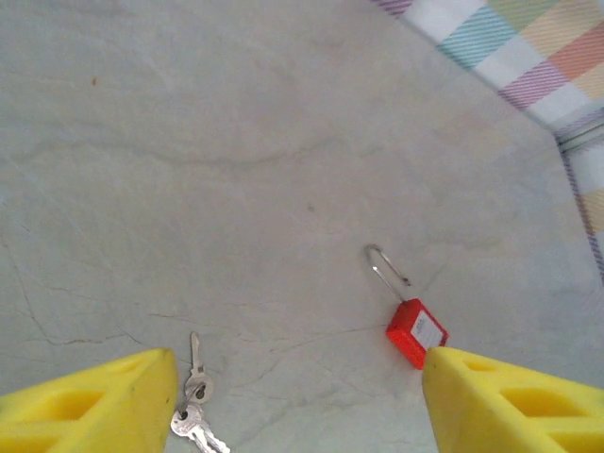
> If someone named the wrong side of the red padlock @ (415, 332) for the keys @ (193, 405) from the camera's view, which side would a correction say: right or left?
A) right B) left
B
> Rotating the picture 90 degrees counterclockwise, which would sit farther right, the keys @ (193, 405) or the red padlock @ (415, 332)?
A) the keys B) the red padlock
A
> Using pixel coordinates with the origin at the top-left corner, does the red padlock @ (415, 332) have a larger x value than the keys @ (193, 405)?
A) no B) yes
B
